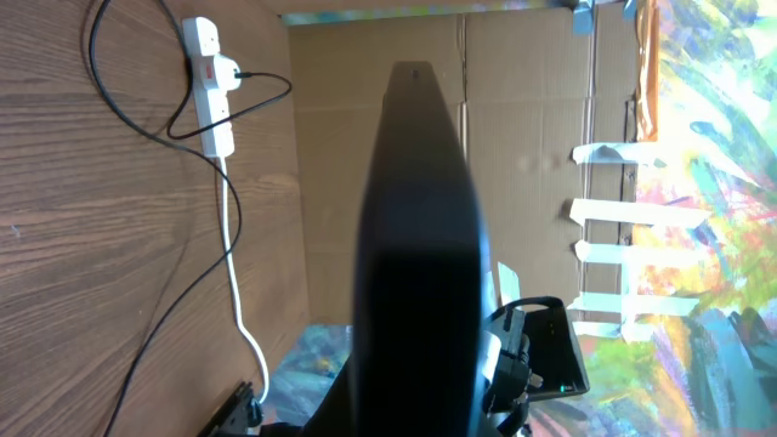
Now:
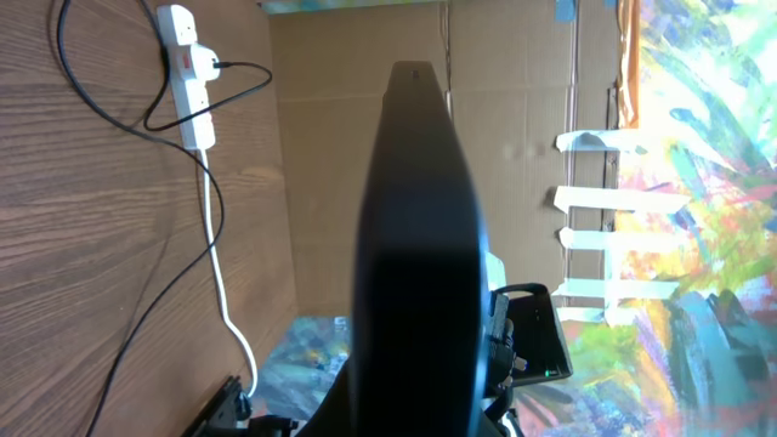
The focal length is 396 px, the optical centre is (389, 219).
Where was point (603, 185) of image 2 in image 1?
[621, 198]
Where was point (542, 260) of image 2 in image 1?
[557, 273]
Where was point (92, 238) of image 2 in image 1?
[115, 242]
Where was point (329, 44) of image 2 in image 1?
[347, 55]
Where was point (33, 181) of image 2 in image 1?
[62, 186]
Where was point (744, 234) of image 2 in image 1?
[768, 251]
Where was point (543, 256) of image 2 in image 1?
[558, 269]
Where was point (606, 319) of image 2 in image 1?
[622, 335]
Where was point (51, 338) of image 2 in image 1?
[73, 339]
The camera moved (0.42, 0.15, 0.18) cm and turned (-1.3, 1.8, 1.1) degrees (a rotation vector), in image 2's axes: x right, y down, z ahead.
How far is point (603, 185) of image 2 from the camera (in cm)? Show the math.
Match in image 1: (621, 198)
Lens distortion: small
With the camera's turn undone = (621, 198) rotated by (1.3, -1.8, -1.1) degrees = (604, 185)
Disparity in x = 604 - 603 = 1 px, too small to triangulate
Estimated depth: about 101.0 cm
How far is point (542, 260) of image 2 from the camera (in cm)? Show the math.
Match in image 1: (557, 273)
Lens distortion: small
With the camera's turn undone = (557, 273) rotated by (1.3, -1.8, -1.1) degrees = (543, 260)
Disparity in x = 543 - 542 = 1 px, too small to triangulate
Estimated depth: about 106.2 cm
